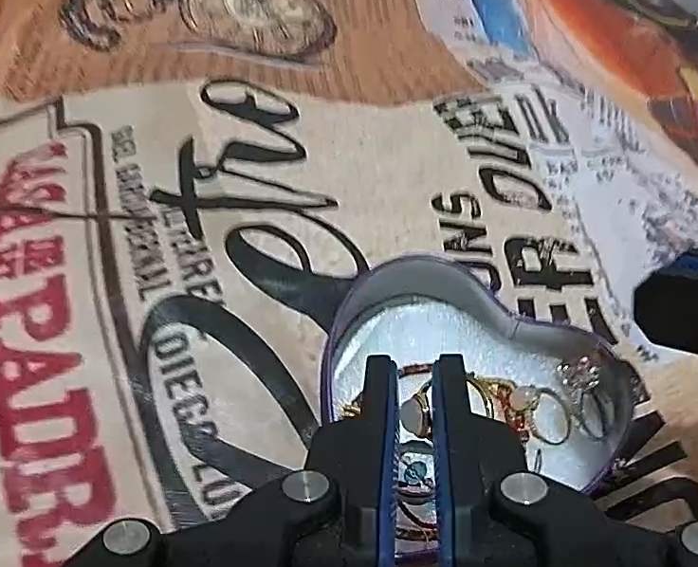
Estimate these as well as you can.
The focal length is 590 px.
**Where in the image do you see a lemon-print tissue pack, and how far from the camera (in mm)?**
Not visible

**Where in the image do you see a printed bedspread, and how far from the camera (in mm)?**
(58, 375), 185mm

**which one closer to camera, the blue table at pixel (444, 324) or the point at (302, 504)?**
No blue table visible

